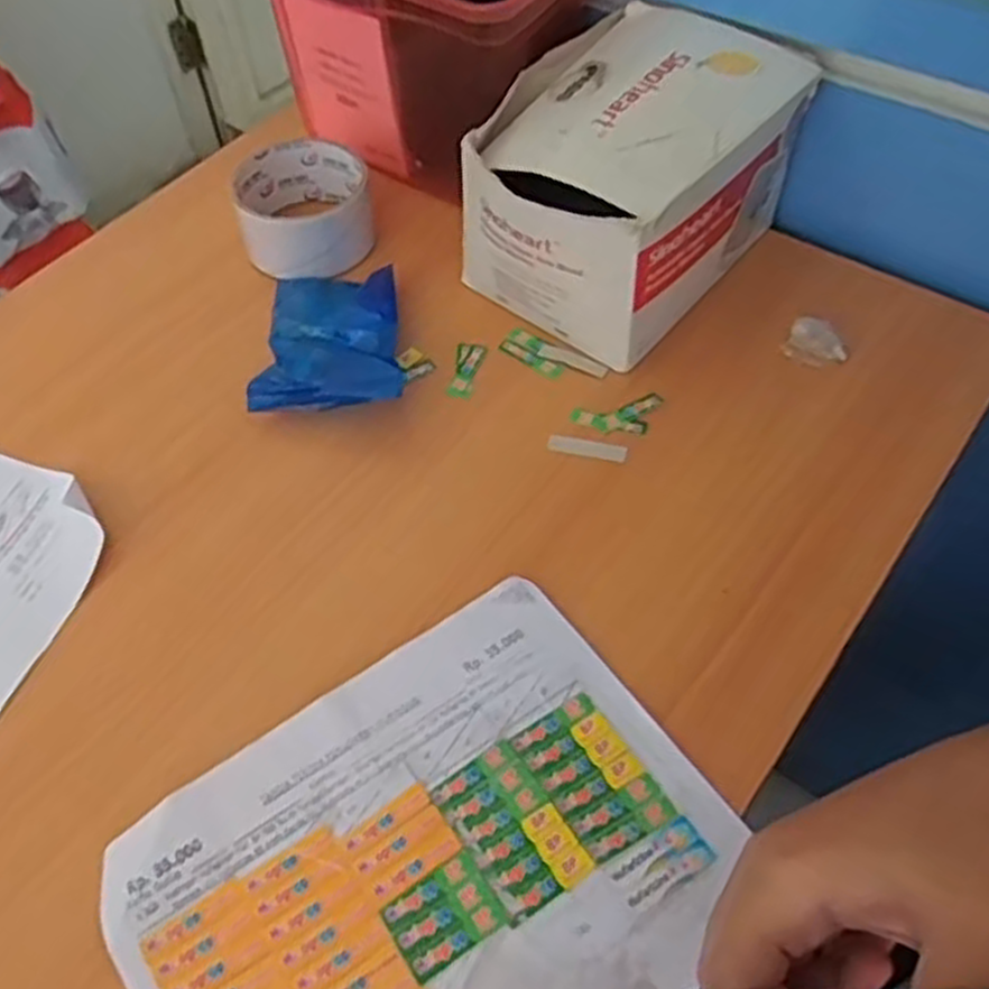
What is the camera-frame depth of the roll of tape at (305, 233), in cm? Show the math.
Opposite edges: (233, 209), (374, 209)
Real span across the view ≈ 8.5 cm
Span in the image = 374 - 233 = 141 px
Focal length ≈ 900 px
Distance from the camera = focal length * real span / span in the image = 900 * 8.5 / 141 = 54.3 cm
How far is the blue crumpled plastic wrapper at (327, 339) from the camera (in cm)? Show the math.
Opposite edges: (248, 384), (405, 384)
Real span across the view ≈ 8.5 cm
Span in the image = 405 - 248 = 157 px
Distance from the camera = focal length * real span / span in the image = 900 * 8.5 / 157 = 48.7 cm
